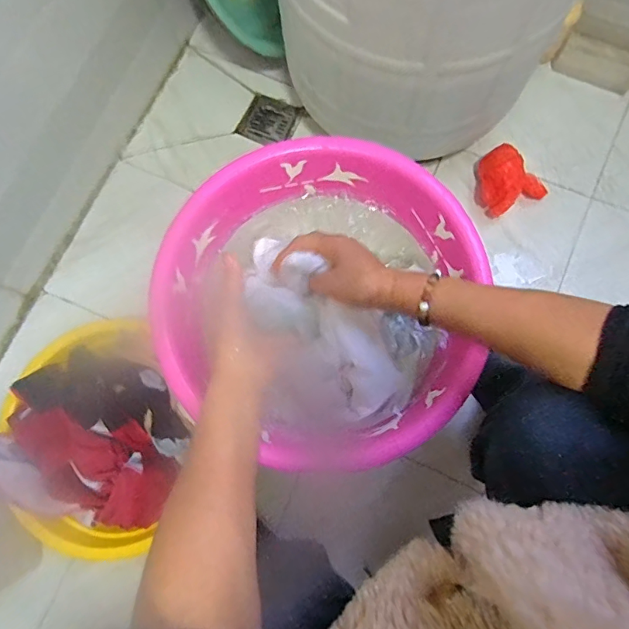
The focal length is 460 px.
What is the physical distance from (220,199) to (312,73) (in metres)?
0.330

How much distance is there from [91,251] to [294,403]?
0.607 m

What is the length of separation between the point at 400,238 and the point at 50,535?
2.204ft

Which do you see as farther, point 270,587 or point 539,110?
point 539,110

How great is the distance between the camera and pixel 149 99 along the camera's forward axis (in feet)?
3.131

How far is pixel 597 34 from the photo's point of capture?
91.6cm

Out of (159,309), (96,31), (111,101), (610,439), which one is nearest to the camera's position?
(610,439)

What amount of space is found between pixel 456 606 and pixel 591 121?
97.8 centimetres

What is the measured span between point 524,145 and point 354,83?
419mm

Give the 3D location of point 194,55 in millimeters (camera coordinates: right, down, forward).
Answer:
(-255, -552, 993)

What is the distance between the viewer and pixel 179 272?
514 mm

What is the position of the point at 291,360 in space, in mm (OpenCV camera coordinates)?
(-25, 51, 514)

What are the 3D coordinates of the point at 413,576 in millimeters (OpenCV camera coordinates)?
(63, 166, 293)

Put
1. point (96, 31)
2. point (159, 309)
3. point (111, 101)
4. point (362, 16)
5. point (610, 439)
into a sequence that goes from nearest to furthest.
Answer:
point (610, 439) → point (159, 309) → point (362, 16) → point (96, 31) → point (111, 101)

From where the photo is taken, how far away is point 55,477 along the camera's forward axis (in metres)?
0.722

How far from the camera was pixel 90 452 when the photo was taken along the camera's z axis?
744mm

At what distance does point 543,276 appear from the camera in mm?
864

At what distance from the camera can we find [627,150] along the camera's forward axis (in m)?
0.890

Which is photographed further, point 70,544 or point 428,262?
point 70,544

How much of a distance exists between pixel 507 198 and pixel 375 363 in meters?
0.521

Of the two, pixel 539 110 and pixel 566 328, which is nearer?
pixel 566 328

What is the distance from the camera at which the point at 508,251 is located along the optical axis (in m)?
0.886

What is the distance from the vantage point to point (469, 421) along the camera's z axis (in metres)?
0.809
